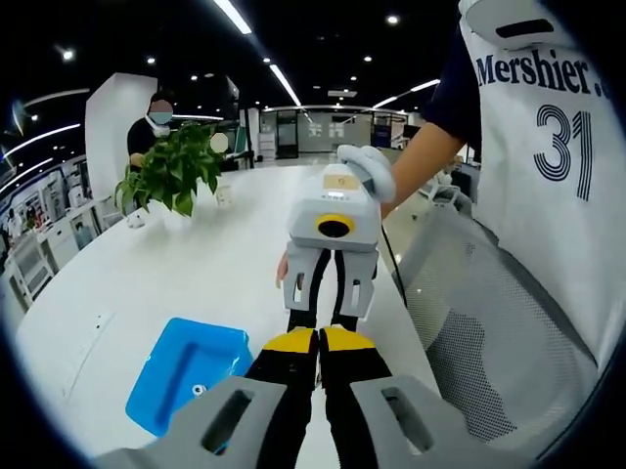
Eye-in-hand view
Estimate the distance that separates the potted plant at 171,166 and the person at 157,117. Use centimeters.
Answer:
About 107.8 cm.
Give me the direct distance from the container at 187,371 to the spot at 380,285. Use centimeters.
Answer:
~35.2 cm
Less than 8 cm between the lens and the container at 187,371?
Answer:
No
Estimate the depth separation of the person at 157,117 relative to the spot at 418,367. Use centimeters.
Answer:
74.4 cm.
